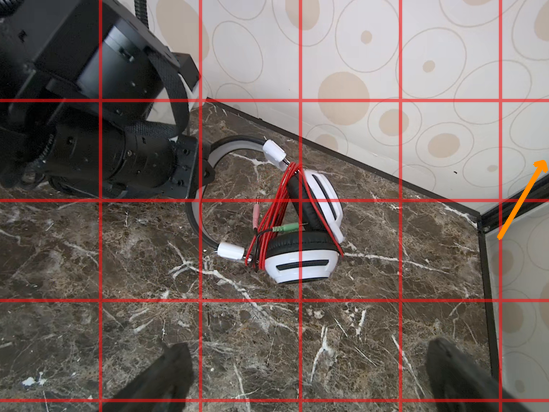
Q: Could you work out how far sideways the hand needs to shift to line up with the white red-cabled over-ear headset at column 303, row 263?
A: 0.7 cm left
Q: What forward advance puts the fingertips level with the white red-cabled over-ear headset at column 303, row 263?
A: 17.2 cm
